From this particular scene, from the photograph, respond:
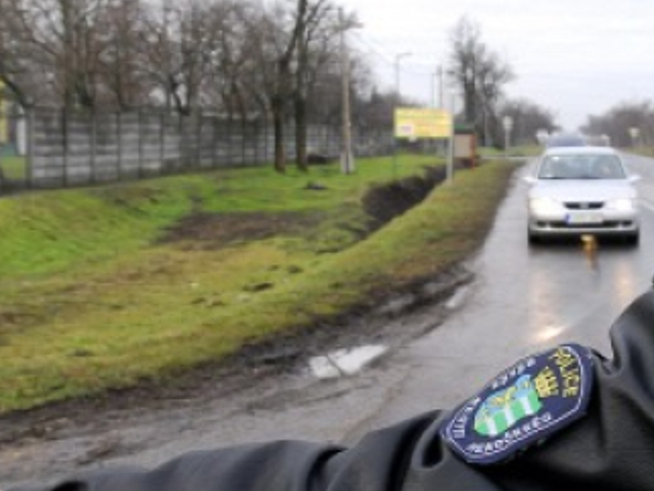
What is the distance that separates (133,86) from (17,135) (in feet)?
68.7

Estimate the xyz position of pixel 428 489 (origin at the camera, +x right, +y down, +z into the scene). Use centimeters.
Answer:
(11, 26, 113)

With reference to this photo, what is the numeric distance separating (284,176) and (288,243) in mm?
24914

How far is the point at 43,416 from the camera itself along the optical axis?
7.13 meters

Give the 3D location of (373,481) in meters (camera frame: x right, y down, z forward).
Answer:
(0.05, 0.26, 1.17)

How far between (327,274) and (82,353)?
5.40m

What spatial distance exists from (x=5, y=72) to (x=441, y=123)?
23.0 m

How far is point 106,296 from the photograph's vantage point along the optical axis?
14.5 m

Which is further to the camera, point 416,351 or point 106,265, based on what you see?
point 106,265

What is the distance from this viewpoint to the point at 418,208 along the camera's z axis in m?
27.6

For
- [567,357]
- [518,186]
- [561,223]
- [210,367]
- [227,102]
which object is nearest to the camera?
[567,357]

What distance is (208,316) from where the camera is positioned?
11586 millimetres

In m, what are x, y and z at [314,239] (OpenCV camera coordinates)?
(-0.21, -0.12, 21.50)

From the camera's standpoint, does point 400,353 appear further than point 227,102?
No

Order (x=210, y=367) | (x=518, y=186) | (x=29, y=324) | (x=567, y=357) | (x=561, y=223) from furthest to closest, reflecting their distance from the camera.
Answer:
(x=518, y=186)
(x=561, y=223)
(x=29, y=324)
(x=210, y=367)
(x=567, y=357)

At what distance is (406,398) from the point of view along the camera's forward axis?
296 inches

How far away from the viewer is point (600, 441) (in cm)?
107

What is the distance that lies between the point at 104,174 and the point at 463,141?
102 feet

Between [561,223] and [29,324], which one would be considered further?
[561,223]

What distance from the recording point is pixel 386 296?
12449 mm

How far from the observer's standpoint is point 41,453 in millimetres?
6274

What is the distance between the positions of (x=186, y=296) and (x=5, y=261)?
6115 mm

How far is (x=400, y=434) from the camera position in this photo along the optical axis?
1.23 metres
